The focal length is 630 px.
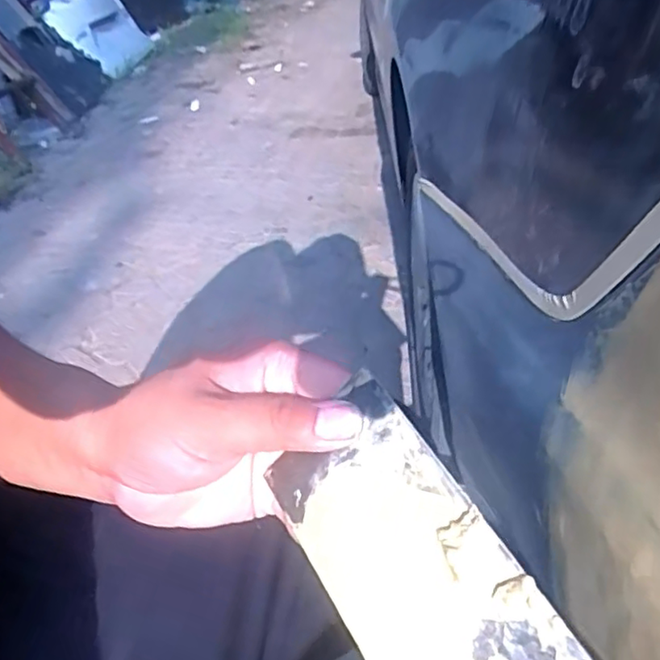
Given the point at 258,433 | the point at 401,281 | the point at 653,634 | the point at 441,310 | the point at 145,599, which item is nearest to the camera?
the point at 258,433

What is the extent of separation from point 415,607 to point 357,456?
0.064 meters

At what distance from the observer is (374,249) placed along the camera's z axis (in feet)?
6.070

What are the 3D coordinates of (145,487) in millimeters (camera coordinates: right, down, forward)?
(-82, 71, 284)

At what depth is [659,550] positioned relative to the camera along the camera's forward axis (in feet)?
0.965

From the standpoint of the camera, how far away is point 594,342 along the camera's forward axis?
344 millimetres

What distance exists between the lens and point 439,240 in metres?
0.611

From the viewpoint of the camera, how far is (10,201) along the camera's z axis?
237.2 centimetres

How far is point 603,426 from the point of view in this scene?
33.9 centimetres

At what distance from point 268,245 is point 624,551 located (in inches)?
68.02

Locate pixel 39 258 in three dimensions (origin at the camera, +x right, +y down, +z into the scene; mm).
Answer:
(-906, -222, 1999)

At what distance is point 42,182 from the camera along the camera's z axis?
7.968ft

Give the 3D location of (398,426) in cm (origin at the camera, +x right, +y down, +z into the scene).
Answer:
(2.8, 4.0, 26.3)

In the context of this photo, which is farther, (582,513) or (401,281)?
(401,281)

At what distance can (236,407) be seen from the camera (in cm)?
27.1

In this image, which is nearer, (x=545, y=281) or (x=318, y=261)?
(x=545, y=281)

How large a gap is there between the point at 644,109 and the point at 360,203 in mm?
1202

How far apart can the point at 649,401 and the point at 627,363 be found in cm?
2.4

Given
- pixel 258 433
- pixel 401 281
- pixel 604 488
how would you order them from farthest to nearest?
pixel 401 281 > pixel 604 488 > pixel 258 433

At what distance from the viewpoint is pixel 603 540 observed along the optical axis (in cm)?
34.0

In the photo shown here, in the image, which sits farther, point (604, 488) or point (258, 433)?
point (604, 488)

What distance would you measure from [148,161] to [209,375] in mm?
2530

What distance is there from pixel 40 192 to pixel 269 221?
920mm
